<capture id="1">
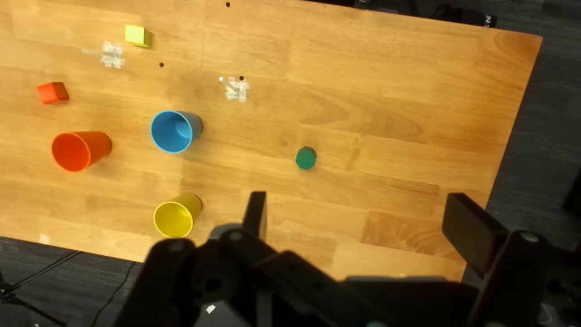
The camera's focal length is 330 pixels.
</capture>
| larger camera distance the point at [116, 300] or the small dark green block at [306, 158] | the point at [116, 300] |
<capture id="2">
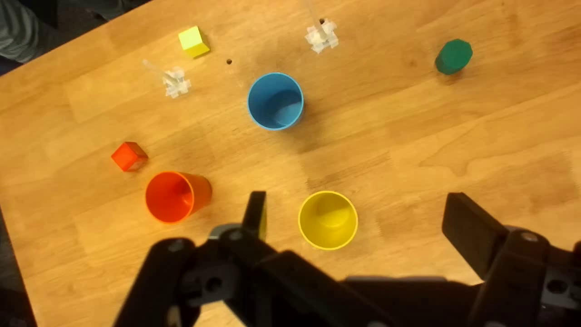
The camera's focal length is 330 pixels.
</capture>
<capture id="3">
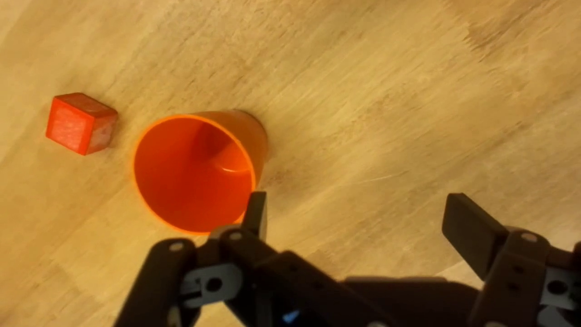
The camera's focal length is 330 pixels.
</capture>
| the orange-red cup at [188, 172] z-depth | 251 millimeters |
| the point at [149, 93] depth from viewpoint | 274 millimeters |
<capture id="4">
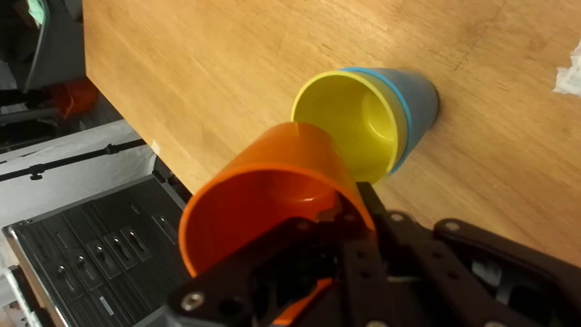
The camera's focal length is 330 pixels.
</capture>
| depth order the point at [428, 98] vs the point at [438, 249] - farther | the point at [428, 98] |
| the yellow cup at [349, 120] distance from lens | 272 millimeters |
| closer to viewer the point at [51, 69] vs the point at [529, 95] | the point at [529, 95] |
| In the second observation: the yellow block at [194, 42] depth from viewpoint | 519 millimeters |
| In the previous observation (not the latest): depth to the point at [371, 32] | 235 millimeters |
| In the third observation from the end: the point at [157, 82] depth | 565 millimeters |
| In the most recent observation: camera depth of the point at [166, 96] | 511 millimeters |
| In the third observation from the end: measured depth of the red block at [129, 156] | 543 millimeters |
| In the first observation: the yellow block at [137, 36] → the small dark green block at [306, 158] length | 384 millimeters |
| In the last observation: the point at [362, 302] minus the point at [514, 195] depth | -173 millimeters |
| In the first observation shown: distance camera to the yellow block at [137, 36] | 611 millimeters |
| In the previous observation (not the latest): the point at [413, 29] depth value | 230 millimeters |
